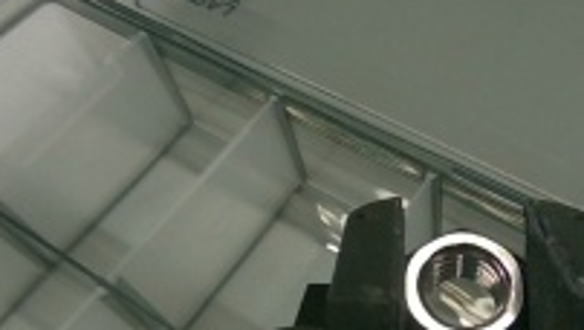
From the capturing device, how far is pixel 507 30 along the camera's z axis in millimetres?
222

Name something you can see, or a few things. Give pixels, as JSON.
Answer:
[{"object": "silver hex nut", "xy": [461, 288]}]

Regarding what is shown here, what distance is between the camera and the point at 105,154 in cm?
20.2

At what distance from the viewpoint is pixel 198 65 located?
19.4 centimetres

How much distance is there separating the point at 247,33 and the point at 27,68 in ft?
0.231

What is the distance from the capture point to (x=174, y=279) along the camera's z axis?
16.8 centimetres

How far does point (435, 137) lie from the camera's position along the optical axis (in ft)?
0.651

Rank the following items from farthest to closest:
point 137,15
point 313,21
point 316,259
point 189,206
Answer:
point 313,21, point 137,15, point 316,259, point 189,206

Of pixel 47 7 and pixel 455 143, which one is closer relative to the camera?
pixel 455 143

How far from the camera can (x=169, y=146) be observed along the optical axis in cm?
22.2

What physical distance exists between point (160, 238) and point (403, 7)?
0.133 metres

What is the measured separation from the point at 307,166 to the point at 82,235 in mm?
72

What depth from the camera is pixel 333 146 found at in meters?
0.206

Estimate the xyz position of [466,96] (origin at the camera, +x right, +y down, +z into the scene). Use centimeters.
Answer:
(5.9, -2.3, 20.7)

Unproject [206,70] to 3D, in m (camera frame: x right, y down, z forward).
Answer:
(-0.024, -0.027, 0.194)

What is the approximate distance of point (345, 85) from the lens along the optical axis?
21.7 centimetres

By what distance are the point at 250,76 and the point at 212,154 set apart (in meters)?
0.045

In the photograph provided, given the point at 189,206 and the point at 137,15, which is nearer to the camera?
the point at 189,206
